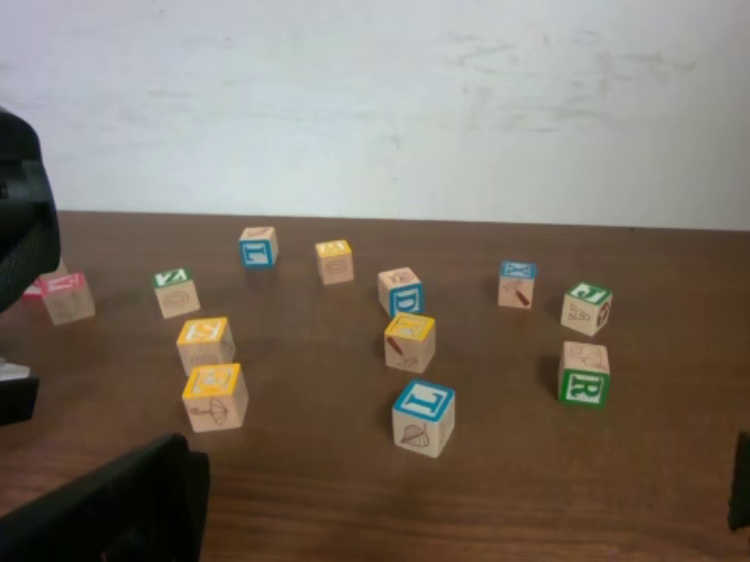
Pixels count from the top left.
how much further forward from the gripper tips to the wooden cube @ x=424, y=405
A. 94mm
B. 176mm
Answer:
B.
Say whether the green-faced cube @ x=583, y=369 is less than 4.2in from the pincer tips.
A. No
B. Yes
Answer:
A.
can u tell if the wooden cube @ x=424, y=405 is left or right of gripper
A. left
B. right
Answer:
A.
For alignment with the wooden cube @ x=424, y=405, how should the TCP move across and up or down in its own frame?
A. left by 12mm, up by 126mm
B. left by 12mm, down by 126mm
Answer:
B.
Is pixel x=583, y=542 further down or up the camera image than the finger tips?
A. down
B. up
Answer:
A.
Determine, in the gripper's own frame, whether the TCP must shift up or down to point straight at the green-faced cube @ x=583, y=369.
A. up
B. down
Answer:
B.
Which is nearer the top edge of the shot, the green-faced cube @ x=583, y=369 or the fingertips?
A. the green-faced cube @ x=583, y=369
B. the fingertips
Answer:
A.
